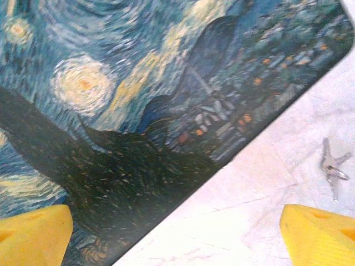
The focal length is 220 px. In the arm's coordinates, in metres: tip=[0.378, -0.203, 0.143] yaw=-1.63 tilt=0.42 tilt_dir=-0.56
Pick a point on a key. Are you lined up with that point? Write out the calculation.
Key: pixel (332, 166)
Spot straight below the gripper: (162, 187)
Error right in the image: about 0.215 m
Error up in the image: about -0.018 m (measured parallel to the ground, though from here the point appears above the landing spot)
Image right, in the arm's axes = (cos(yaw), sin(yaw)) = (cos(-1.63), sin(-1.63)) = (-0.059, -0.998)
Image up, in the arm's axes = (-sin(yaw), cos(yaw)) = (0.998, -0.059)
Move = error right * image right + error up * image up = 0.215 * (-0.059, -0.998) + (-0.018) * (0.998, -0.059) = (-0.031, -0.214) m
New position = tip + move = (0.378, -0.203) + (-0.031, -0.214) = (0.347, -0.417) m
Distance to move = sqrt((-0.031)^2 + (-0.214)^2) = 0.216 m
Lined up (within 0.02 m)? 0.216 >= 0.02, so no
